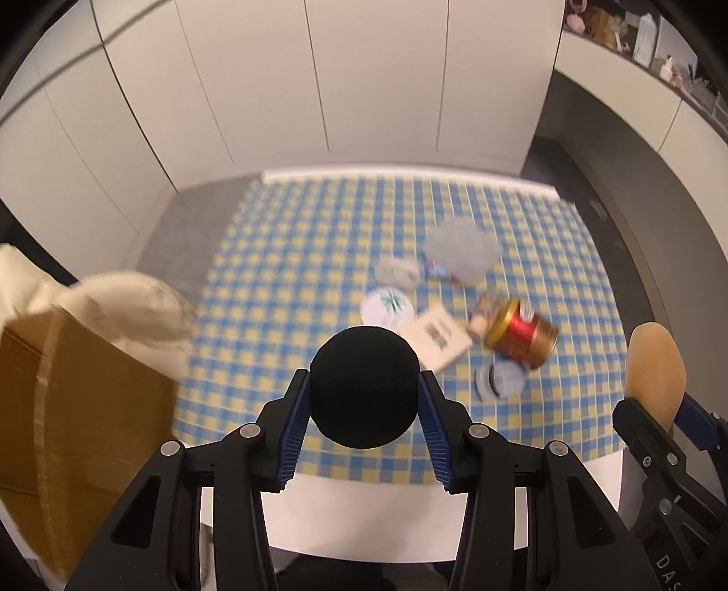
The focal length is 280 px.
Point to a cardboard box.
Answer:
[77, 400]

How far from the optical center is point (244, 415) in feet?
0.857

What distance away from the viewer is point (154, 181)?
100.8cm

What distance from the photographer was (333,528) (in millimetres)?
208

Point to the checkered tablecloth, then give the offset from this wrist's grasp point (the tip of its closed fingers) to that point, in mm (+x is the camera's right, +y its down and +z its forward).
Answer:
(282, 254), offset (-104, -106, 221)

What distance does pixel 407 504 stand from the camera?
216 millimetres

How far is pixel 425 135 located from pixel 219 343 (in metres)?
1.104

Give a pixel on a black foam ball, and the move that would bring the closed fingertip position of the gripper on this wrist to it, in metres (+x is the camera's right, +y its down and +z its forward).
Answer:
(364,387), offset (0.001, -0.003, -0.020)

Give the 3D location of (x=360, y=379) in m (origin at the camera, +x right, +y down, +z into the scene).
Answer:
(-0.001, 0.029, 0.111)

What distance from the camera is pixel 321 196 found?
1.306ft

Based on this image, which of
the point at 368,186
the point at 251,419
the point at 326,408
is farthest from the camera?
the point at 368,186

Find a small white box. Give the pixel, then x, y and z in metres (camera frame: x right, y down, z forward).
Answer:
(439,334), at (0.069, 0.023, 0.244)

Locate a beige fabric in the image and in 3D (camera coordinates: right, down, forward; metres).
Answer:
(132, 304), at (-0.300, -0.005, 0.275)

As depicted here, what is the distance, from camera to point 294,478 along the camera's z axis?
23.2 cm

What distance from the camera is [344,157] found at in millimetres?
1103

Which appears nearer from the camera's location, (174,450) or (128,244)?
(174,450)

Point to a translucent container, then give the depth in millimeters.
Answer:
(460, 247), 299 millimeters

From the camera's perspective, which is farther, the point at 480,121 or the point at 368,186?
the point at 480,121

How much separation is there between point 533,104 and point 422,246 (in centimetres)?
103.8

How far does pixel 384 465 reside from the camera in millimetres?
235

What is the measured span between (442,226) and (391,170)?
176 mm

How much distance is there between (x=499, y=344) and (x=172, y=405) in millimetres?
392

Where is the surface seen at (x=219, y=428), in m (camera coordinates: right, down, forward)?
(-0.154, 0.129, 0.254)
